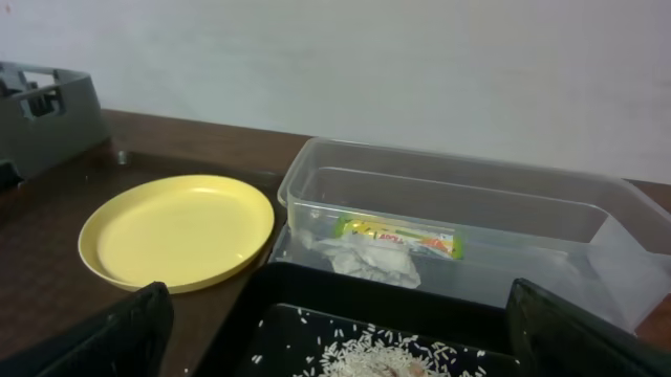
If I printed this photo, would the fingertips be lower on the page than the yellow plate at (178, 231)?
Yes.
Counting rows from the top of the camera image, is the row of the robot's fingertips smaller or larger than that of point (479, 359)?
The row number is smaller for the robot's fingertips.
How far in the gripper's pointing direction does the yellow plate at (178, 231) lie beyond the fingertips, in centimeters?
23.8 cm in the pointing direction.
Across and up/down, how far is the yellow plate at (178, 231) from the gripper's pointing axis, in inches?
Move the gripper 6.5 in left and 4.9 in down.
